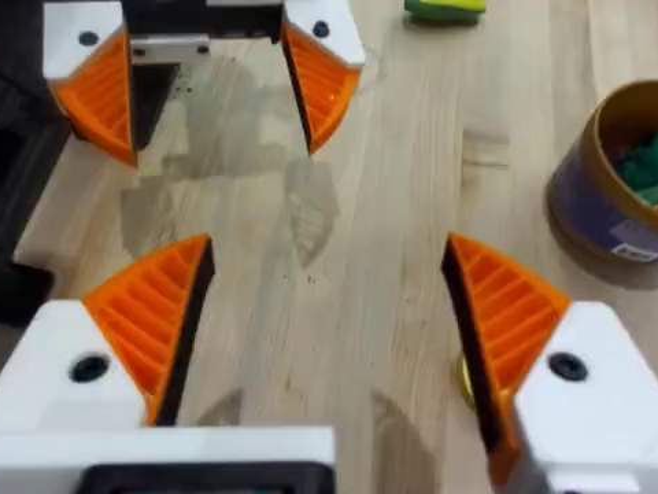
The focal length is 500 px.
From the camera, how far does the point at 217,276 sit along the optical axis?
409 millimetres

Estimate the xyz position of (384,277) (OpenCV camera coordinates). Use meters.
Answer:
(0.046, 0.026, 0.421)

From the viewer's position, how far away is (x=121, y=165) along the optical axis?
0.447 meters

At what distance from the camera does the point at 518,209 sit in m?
0.462

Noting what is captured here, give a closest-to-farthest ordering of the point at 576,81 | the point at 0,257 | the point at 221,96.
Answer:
the point at 0,257 < the point at 221,96 < the point at 576,81

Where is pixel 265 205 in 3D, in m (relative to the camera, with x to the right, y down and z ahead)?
(-0.056, -0.037, 0.441)

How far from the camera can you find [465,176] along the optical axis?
0.473m

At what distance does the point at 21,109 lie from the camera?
148.7 cm

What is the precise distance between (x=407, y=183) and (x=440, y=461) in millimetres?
235

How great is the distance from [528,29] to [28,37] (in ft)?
5.455

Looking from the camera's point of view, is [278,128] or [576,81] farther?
[576,81]

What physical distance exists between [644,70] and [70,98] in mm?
575

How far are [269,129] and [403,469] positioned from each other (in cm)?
31.5

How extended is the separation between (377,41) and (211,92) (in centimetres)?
18.7

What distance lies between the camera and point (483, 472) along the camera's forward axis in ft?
1.192

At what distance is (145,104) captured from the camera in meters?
0.464

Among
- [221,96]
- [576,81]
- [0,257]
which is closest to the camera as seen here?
[0,257]

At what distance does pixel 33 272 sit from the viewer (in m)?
0.386

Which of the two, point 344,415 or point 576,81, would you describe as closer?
point 344,415

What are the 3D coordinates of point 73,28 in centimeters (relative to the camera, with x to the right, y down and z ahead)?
(-13.8, -11.8, 26.4)

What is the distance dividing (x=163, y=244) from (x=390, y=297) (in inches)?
7.61

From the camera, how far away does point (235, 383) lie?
1.228 ft
